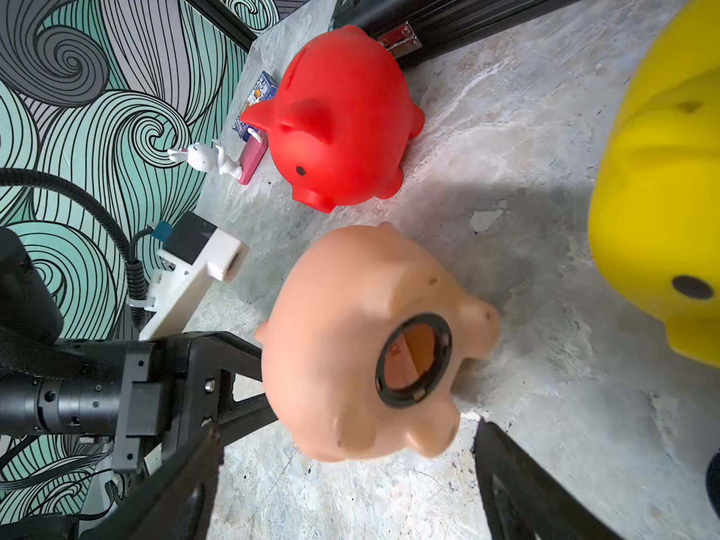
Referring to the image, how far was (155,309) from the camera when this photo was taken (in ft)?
0.64

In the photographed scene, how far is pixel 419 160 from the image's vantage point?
248mm

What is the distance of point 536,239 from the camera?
0.18m

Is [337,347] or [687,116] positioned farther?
[337,347]

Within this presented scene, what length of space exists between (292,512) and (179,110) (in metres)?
0.67

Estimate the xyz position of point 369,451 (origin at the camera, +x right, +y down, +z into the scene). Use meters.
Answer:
(0.003, 0.069, 0.124)

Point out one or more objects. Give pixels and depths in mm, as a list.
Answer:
- red piggy bank (344,118): 193 mm

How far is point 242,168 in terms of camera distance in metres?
0.44

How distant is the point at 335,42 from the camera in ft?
0.64

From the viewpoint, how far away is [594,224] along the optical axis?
113 mm

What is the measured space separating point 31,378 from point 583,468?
297 mm

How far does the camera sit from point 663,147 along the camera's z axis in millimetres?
78

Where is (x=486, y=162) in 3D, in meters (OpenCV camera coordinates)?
(0.085, -0.068, 0.212)

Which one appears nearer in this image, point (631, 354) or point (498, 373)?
point (631, 354)

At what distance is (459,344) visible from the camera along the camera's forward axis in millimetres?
143

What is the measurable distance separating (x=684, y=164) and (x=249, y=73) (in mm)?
657

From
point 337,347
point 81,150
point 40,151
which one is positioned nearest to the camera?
point 337,347

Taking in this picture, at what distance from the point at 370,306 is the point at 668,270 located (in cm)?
8.8
